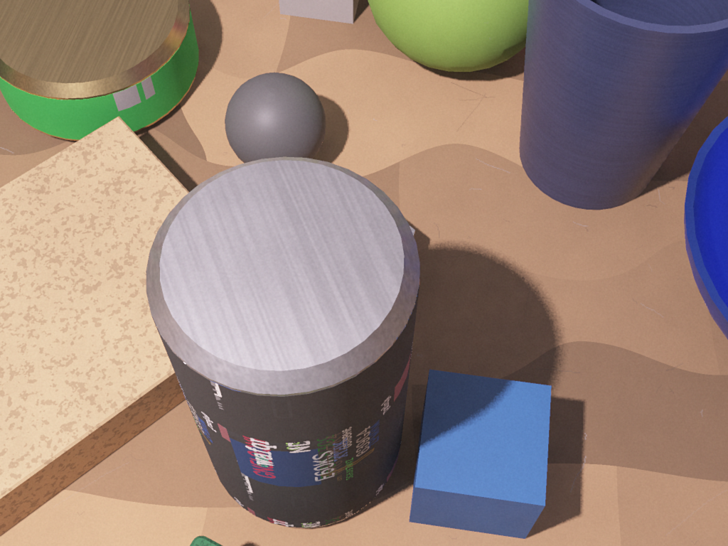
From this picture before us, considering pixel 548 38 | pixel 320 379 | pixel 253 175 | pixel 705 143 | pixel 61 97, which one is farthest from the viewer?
pixel 61 97

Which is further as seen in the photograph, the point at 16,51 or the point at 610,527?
the point at 16,51

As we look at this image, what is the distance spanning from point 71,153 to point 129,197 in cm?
3.2

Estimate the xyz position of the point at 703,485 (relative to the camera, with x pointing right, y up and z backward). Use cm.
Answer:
(11.6, -7.3, -32.4)

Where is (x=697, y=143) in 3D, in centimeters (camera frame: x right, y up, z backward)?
(13.9, 5.4, -39.6)

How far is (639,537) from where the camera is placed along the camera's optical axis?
0.315 metres

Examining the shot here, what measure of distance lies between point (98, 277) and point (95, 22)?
0.113m

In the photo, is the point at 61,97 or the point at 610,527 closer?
the point at 610,527

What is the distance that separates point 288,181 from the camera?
23.6 centimetres

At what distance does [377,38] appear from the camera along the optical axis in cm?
42.4

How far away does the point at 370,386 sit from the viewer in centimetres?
22.7

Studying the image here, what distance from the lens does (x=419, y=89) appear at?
0.410 m

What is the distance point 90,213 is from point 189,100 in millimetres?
82

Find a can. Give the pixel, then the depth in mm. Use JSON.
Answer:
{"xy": [290, 332], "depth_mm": 216}

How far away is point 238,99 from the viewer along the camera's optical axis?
361 millimetres

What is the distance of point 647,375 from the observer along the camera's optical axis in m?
0.344

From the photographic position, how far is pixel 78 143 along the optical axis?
1.192 feet
